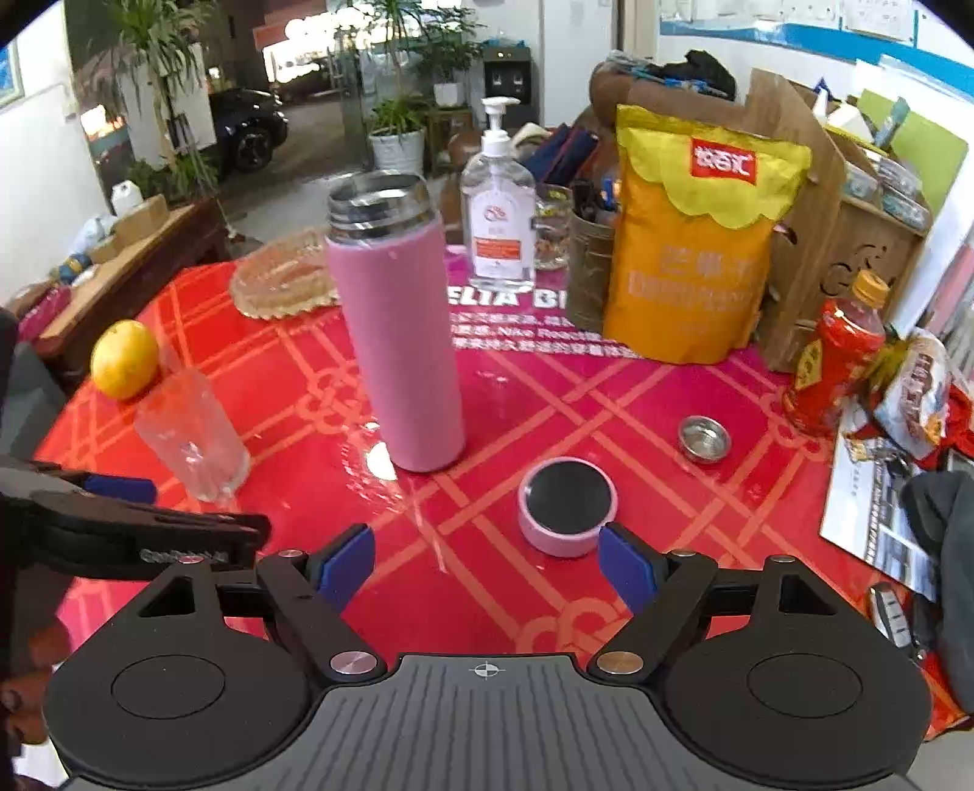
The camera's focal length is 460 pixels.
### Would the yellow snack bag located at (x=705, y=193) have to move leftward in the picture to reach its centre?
yes

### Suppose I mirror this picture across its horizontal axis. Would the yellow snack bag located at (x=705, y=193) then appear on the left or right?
right

